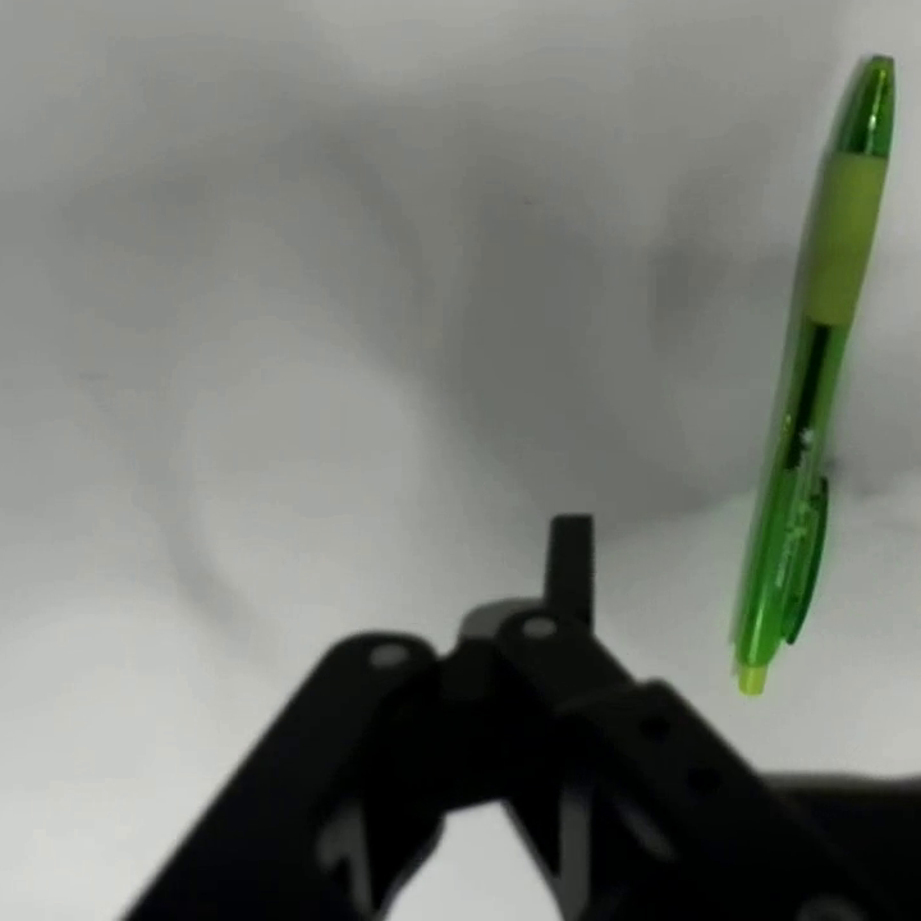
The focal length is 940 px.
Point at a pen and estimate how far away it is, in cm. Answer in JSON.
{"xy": [811, 381], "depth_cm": 18.9}
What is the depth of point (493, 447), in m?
0.206
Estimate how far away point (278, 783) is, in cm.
9.3
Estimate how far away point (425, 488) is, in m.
0.210
